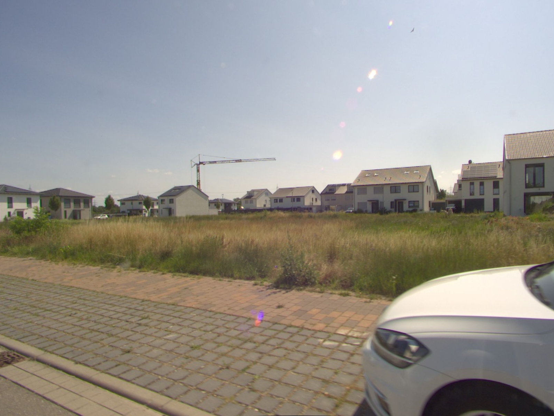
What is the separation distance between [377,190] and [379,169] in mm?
7670

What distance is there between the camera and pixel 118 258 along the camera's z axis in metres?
9.48

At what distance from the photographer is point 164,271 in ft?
25.8

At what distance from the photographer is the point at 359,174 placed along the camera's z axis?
242 ft

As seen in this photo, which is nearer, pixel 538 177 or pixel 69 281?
pixel 69 281

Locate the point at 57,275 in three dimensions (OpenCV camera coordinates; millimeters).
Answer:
(-5049, 1506, 8124)

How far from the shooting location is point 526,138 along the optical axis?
3709 cm

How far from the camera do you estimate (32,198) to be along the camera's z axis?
265ft

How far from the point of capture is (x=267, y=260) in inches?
297

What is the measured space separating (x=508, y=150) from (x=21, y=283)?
4297cm

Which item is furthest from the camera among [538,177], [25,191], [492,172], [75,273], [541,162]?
[25,191]

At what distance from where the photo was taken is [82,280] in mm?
7423

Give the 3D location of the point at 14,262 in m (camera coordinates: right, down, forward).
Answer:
(-7.56, 1.53, 10.24)

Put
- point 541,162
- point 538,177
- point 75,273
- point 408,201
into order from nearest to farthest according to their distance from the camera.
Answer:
1. point 75,273
2. point 541,162
3. point 538,177
4. point 408,201

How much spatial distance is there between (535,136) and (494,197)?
69.4 feet

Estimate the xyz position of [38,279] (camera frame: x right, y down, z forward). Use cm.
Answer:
(-527, 153, 782)

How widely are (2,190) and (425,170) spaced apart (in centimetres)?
8708

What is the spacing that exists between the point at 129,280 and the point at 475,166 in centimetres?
6791

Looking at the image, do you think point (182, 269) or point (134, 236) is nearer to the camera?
point (182, 269)

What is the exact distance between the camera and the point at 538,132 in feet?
123

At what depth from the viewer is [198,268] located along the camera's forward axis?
772 centimetres

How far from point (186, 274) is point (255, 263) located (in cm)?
149

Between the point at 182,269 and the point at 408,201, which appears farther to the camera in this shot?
the point at 408,201
